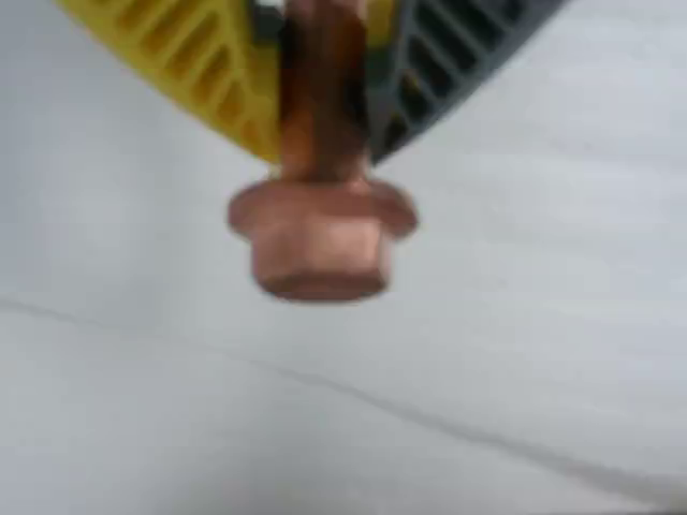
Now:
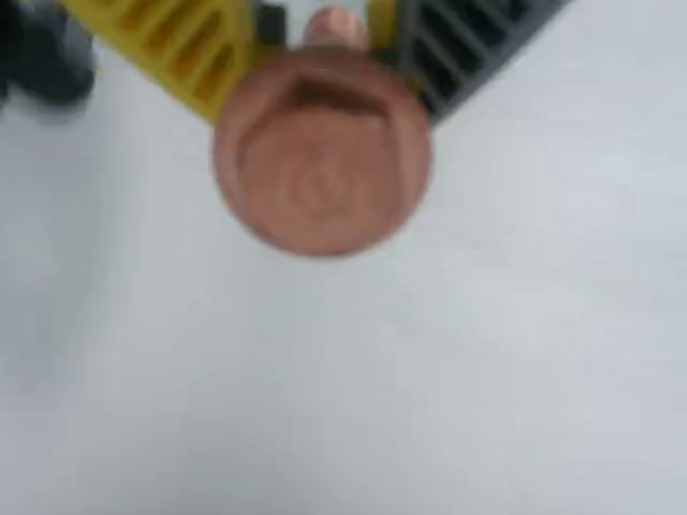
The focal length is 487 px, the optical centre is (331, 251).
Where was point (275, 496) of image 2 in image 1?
out of view
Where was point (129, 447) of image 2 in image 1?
out of view
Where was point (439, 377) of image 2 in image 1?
[416, 452]
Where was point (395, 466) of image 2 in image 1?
out of view
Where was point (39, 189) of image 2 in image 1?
out of view
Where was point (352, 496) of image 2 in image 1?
out of view
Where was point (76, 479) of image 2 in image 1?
out of view
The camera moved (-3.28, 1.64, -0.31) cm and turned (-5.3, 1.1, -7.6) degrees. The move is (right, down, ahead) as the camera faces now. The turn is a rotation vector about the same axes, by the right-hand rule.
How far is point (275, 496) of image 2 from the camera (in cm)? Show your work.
In image 1: out of view, so can't triangulate
Depth by eye ≈ 27.0 cm
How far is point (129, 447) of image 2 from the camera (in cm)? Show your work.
In image 1: out of view, so can't triangulate
Depth by eye ≈ 26.7 cm
